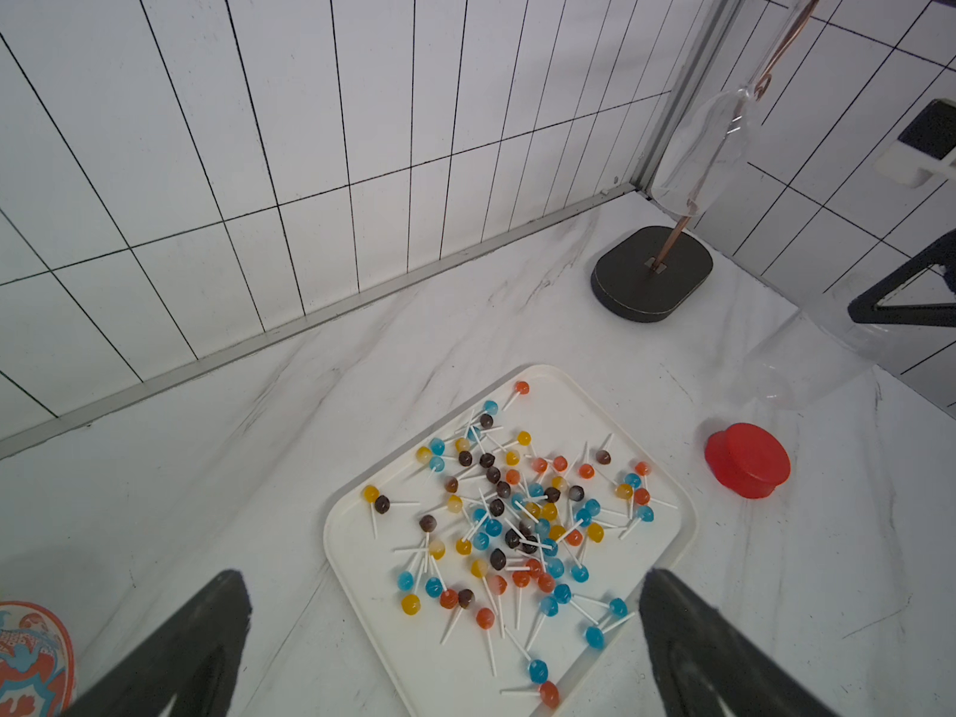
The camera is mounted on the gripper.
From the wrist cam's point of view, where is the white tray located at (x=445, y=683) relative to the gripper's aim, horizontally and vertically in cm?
About 0.6 centimeters to the right and 24.9 centimeters down.
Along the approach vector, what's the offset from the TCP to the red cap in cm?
Approx. 25.5 centimeters.
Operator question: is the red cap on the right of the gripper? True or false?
True
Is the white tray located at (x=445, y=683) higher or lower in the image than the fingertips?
The white tray located at (x=445, y=683) is lower in the image.
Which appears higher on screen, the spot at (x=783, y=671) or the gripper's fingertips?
In the image, the gripper's fingertips appear higher than the spot at (x=783, y=671).
